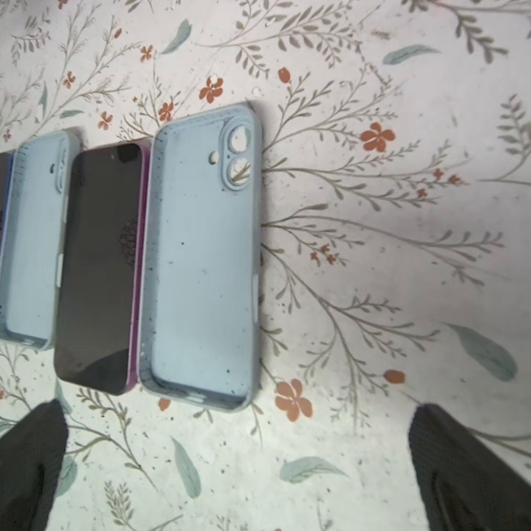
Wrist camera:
Query: Relative to the purple phone, is a rightward gripper move in the camera view a move away from or toward it?
Result: away from
Query: Does a leftward nudge carry the purple phone toward the centre or away from the centre of the image?
Result: away from the centre
